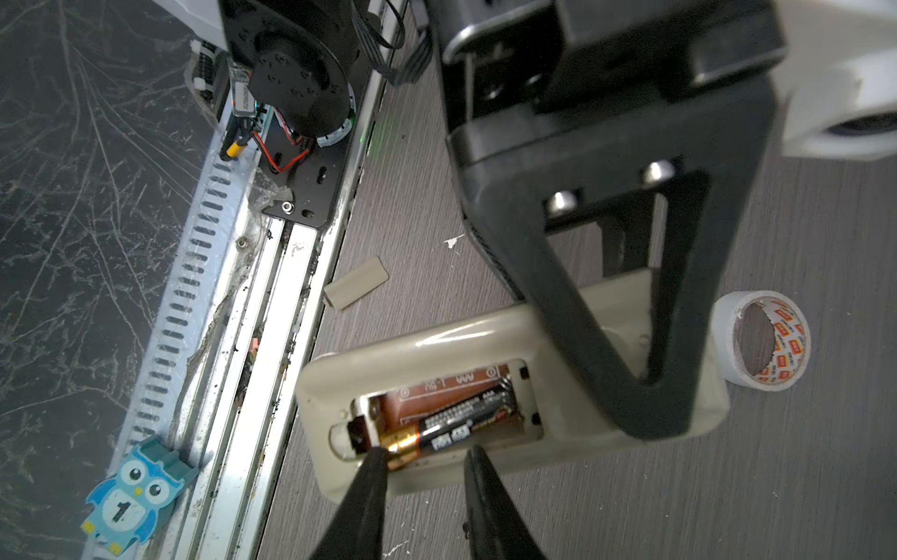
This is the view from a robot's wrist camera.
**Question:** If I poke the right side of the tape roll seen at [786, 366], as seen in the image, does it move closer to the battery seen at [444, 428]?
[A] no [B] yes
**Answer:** B

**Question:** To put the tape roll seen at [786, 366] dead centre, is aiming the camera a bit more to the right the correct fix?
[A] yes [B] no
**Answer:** A

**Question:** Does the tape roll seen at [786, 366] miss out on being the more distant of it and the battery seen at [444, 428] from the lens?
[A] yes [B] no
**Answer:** B

